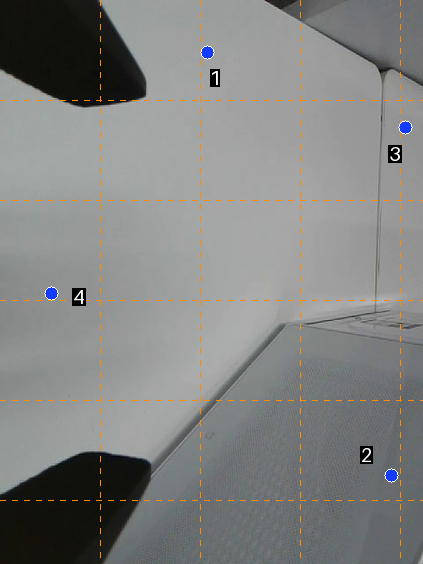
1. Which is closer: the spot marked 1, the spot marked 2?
spot marked 2
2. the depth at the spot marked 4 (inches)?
14.8
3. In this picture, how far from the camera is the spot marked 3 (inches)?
29.6
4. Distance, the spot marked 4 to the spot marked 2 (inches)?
10.6
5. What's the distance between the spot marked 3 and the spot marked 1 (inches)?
16.1
